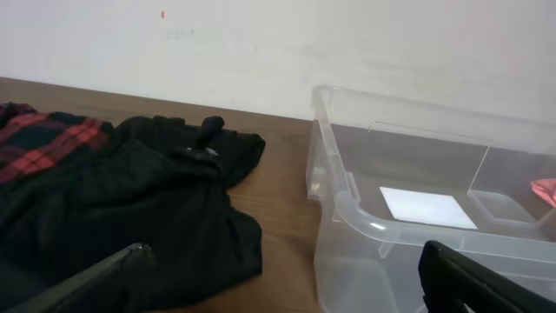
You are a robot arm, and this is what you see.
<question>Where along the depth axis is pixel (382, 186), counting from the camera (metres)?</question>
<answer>0.430 metres.</answer>
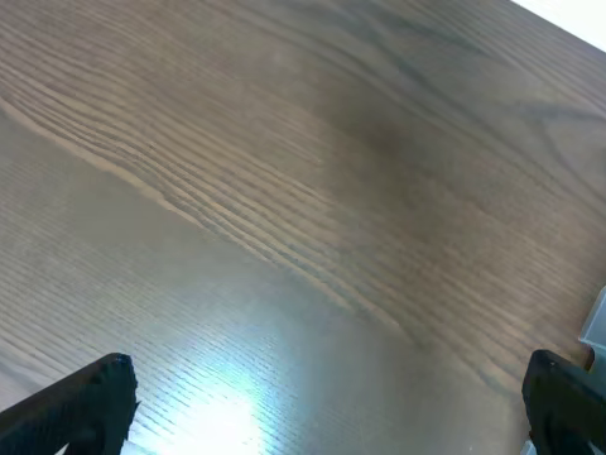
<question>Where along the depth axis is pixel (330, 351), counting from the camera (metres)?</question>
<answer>0.367 metres.</answer>
